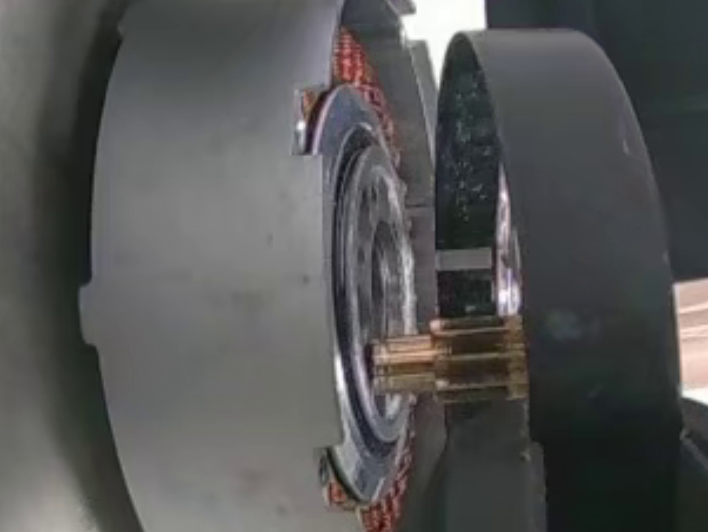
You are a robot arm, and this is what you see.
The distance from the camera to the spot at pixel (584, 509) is 3 inches.
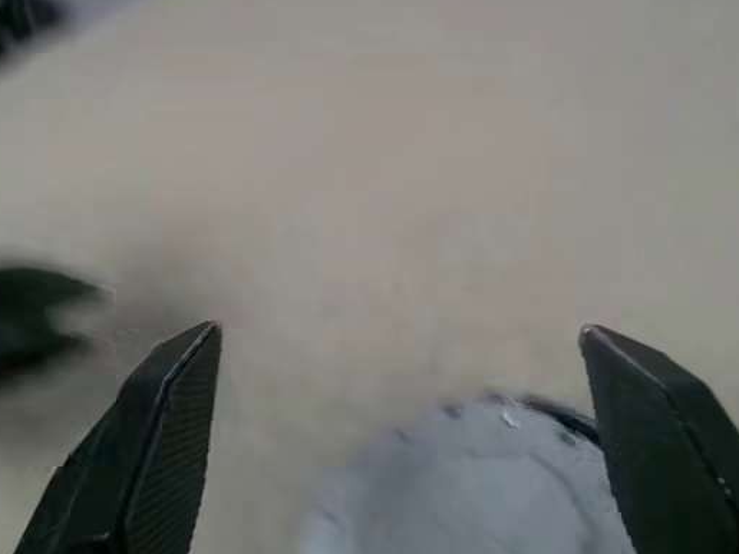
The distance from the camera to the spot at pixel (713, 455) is 3 inches.
